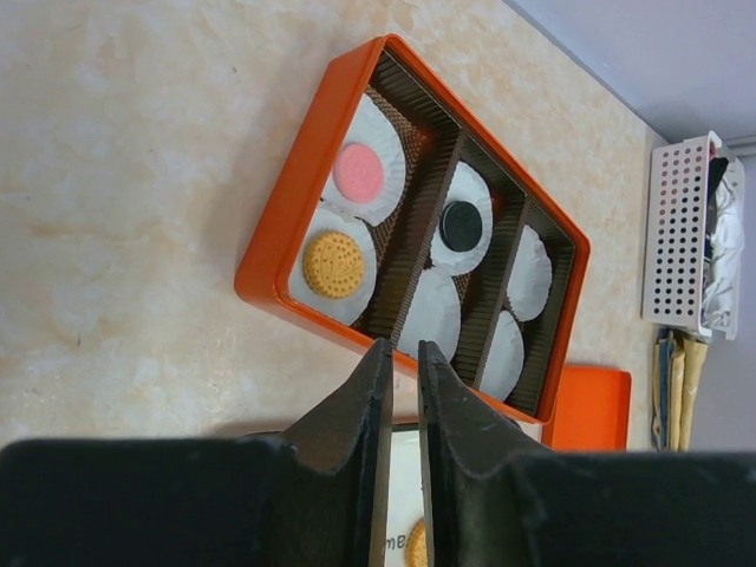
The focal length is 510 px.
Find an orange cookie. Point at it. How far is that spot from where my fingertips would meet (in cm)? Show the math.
Where the fingertips would meet: at (404, 350), depth ≈ 14.9 cm
Orange cookie: at (334, 259), depth ≈ 36.6 cm
Ahead = object depth − fingertip depth = 36.6 − 14.9 = 21.7 cm
Right of the fingertips ≈ -4.9 cm
Down from the fingertips ≈ -3.7 cm
Straight-line distance = √(ahead² + right² + down²) = √(21.7² + (-4.9)² + (-3.7)²) = 22.6 cm
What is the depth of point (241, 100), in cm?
33.1
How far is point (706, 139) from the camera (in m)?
0.726
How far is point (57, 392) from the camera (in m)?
0.264
